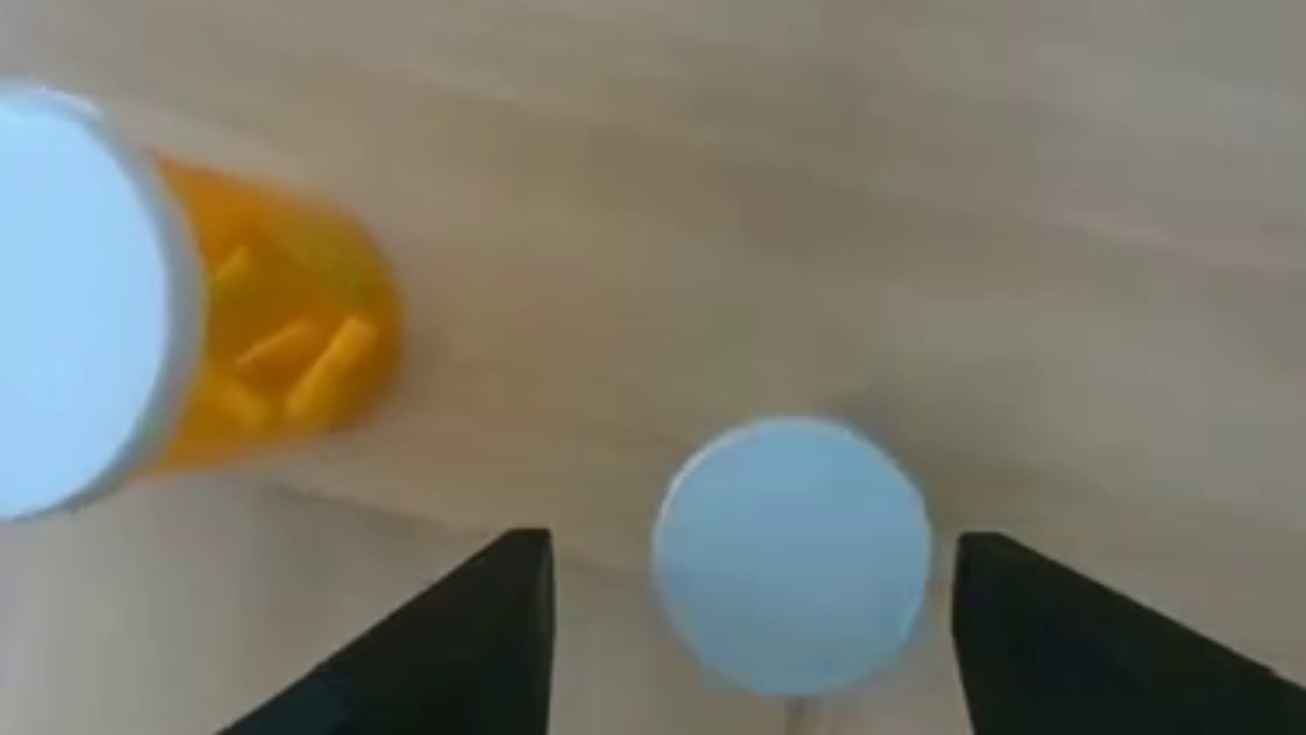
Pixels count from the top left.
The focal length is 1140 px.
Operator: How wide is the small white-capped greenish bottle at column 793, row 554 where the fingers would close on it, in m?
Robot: 0.026 m
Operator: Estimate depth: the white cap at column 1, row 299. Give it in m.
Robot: 0.112 m
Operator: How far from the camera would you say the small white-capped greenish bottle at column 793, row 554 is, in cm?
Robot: 10.6 cm
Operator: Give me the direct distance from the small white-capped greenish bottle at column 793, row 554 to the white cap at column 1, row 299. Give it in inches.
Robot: 3.2 in
